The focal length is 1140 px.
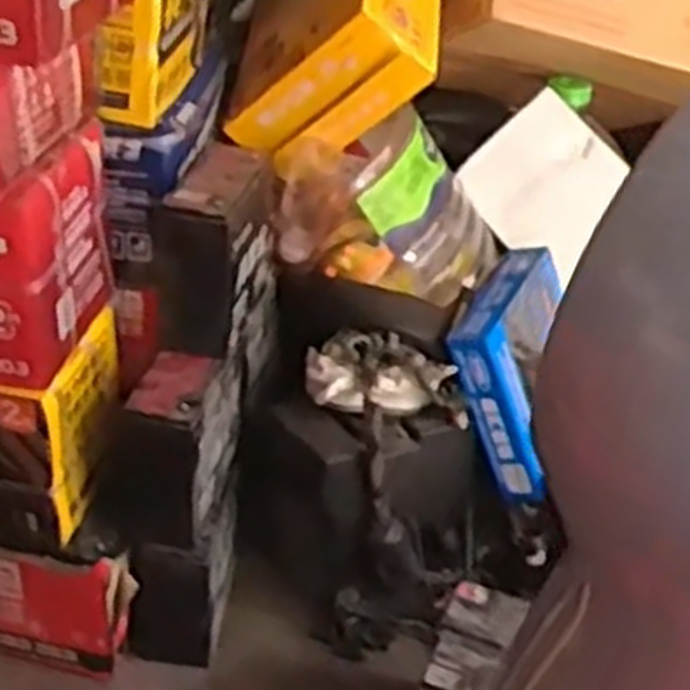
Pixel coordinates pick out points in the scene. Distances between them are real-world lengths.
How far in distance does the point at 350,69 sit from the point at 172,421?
0.464 m

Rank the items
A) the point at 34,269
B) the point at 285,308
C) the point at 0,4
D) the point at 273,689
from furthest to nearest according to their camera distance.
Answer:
1. the point at 285,308
2. the point at 273,689
3. the point at 34,269
4. the point at 0,4

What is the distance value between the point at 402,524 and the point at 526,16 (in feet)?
2.181

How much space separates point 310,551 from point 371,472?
0.149 meters

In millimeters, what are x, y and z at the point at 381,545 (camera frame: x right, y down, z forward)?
(43, 241, 1375)

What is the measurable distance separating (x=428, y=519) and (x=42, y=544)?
0.472m

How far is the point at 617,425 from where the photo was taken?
0.438 meters

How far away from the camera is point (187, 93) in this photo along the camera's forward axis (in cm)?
136.0

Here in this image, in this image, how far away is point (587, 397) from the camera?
1.473ft

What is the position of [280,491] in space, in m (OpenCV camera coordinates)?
(-0.078, 0.174, 1.352)

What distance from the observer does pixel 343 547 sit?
1.380 metres

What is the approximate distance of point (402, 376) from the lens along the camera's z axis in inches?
53.32

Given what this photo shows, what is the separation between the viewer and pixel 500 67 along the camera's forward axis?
5.096 ft

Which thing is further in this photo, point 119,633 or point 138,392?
point 119,633

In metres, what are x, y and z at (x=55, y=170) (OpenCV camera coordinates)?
(-0.284, -0.171, 1.098)

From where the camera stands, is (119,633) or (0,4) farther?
(119,633)

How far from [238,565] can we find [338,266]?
0.398 meters

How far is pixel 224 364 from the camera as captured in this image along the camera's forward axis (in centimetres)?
128.9

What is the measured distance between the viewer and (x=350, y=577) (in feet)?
4.607

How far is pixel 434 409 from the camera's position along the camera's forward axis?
1.378 meters

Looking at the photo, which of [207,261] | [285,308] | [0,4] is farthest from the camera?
[285,308]

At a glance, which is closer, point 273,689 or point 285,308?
point 273,689

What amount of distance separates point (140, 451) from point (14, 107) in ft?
1.515
